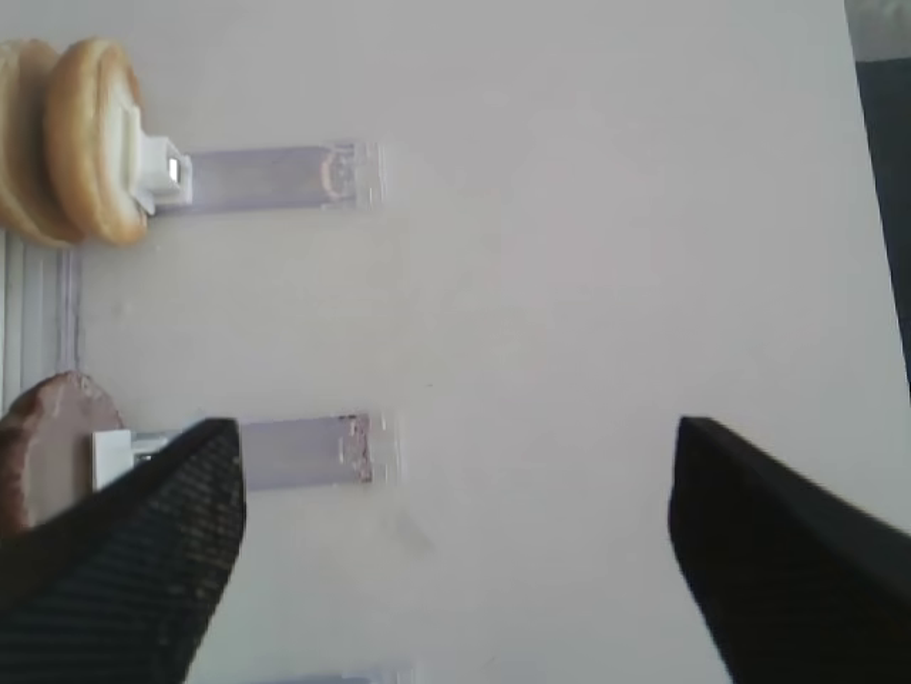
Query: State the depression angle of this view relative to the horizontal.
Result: 84 deg
